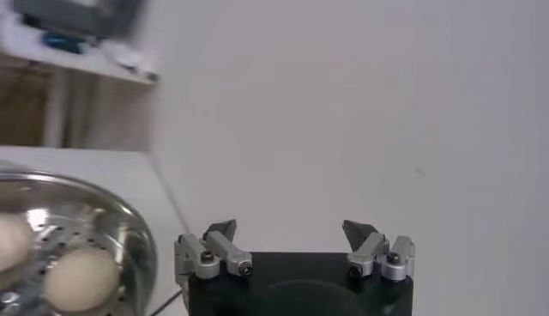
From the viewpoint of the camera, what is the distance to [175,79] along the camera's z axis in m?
0.79

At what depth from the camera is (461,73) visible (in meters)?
0.30

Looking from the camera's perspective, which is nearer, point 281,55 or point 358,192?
point 358,192

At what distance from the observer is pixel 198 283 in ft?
0.45

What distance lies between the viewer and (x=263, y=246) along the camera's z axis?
51.0 centimetres

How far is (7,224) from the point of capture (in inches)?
13.46

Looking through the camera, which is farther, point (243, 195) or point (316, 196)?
point (243, 195)

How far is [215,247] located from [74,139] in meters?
1.67

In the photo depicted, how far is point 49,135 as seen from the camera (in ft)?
4.62

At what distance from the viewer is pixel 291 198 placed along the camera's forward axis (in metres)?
0.47

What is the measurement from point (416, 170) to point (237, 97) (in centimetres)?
38.4

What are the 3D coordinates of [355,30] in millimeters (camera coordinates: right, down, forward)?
(109, -180, 392)

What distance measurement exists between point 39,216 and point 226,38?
0.47m

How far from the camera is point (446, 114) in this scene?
307 millimetres

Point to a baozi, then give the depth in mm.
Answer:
[78,276], 327 mm

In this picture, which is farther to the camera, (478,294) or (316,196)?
(316,196)

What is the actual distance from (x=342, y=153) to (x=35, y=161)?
731 mm

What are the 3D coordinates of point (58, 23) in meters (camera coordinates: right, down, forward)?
(-0.581, -0.359, 0.740)
